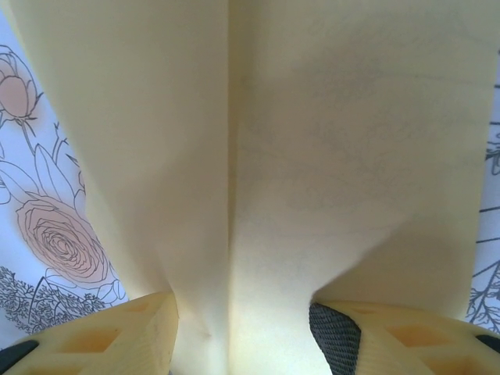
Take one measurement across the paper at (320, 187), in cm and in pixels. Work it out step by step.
Real size ≈ 9.4 cm
Edge pixels: (87, 187), (480, 187)
Apparent size = 480 - 87 = 393 px
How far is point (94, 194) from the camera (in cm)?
8.7
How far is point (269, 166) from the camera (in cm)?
6.7
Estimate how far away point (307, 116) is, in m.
0.059
